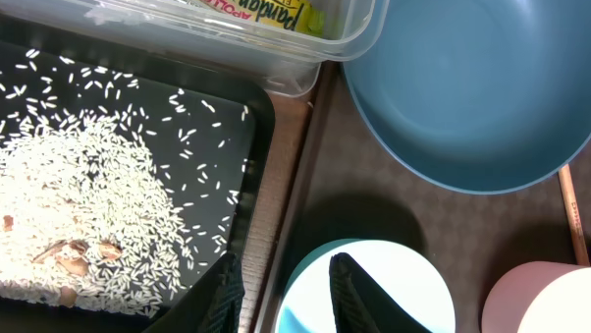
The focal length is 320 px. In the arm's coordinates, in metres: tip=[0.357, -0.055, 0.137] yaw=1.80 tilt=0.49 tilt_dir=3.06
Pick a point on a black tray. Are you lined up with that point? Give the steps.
Black tray: pixel (212, 87)
Spot straight below the gripper: (252, 204)
Offset right in the picture: about -0.028 m
Offset up in the picture: about 0.083 m
Picture right, in the arm's axes = (cos(yaw), sin(yaw)) = (cos(1.80), sin(1.80)) = (-0.227, 0.974)
Picture up, in the arm's axes = (-sin(yaw), cos(yaw)) = (-0.974, -0.227)
Move = offset right * picture right + offset up * picture up = -0.028 * (-0.227, 0.974) + 0.083 * (-0.974, -0.227) = (-0.074, -0.046) m
Goal = tip + move = (0.357, -0.055) + (-0.074, -0.046) = (0.283, -0.101) m
Length of the move = sqrt((-0.074)^2 + (-0.046)^2) = 0.087 m
Lined up (within 0.02 m)? 0.087 >= 0.02, so no
